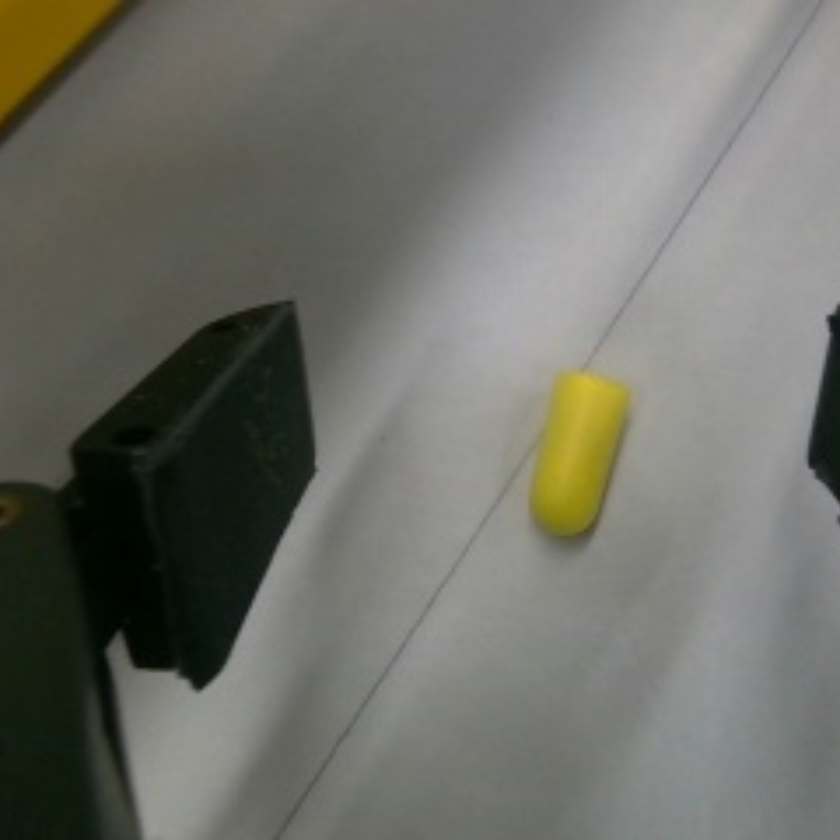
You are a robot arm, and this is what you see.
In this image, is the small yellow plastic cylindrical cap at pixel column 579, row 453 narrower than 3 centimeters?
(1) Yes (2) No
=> 1
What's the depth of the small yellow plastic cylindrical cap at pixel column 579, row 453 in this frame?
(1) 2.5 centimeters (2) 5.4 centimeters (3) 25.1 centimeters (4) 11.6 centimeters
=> 4
